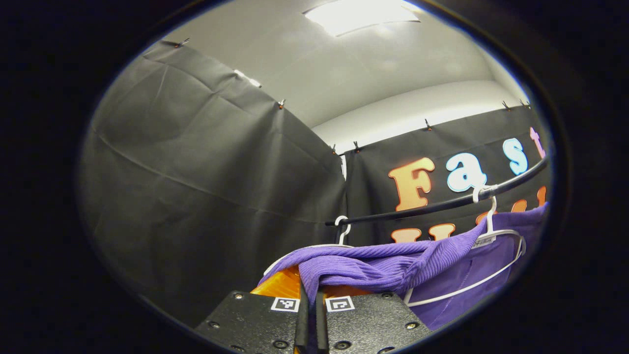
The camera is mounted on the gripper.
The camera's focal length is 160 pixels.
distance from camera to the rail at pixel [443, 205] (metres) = 0.201
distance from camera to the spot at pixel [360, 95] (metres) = 1.910
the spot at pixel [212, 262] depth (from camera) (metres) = 0.314
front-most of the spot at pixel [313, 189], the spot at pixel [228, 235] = spot at pixel [228, 235]
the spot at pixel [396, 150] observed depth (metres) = 0.892
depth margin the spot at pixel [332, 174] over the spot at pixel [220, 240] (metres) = 0.710
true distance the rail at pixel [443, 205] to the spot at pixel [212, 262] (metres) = 0.565
